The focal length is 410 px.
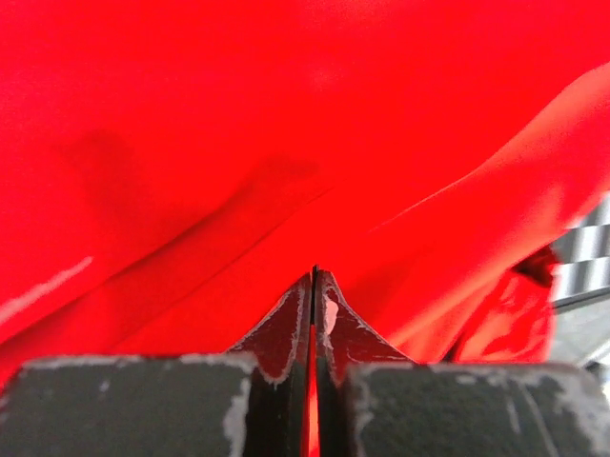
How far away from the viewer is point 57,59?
0.174 m

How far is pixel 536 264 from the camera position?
0.340 metres

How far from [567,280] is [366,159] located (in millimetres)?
282

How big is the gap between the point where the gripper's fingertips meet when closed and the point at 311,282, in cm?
1.4

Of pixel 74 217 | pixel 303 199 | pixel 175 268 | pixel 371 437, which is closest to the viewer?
pixel 371 437

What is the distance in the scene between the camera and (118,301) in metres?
0.198

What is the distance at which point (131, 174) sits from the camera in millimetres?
191

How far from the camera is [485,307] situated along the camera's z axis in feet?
1.010

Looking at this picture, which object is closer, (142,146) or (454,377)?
(454,377)

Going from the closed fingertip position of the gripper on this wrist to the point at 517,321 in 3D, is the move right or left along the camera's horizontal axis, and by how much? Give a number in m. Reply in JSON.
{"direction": "right", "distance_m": 0.166}

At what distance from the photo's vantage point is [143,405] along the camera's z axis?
0.105ft

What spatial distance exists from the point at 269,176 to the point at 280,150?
0.048 ft

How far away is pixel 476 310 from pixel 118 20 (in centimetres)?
28.8

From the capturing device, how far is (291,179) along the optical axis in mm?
224

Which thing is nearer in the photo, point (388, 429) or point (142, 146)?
point (388, 429)

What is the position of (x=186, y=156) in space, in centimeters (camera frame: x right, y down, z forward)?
(-5.6, -3.4, 19.8)

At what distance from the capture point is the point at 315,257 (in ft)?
0.727

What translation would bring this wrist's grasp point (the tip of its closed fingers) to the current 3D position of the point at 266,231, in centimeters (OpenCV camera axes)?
(-2.4, -1.7, 7.3)

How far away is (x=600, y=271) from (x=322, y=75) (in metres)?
0.383

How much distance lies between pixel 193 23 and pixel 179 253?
10.9 cm

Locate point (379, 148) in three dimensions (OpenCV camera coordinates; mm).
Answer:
(44, -47, 239)

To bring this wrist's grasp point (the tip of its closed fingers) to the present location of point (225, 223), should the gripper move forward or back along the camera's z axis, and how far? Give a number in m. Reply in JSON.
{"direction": "forward", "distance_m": 0.065}

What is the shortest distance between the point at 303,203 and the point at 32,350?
144 mm

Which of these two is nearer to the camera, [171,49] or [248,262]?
[171,49]

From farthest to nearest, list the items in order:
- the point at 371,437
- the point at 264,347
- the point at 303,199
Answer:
the point at 303,199 > the point at 264,347 > the point at 371,437

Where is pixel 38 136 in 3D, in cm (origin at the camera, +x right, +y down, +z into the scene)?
(-11.2, -3.9, 17.6)

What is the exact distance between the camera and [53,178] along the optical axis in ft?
0.592
